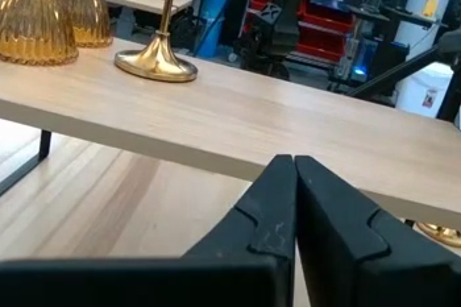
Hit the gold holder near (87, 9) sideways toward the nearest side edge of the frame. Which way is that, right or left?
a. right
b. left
b
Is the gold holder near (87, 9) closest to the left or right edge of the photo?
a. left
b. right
a
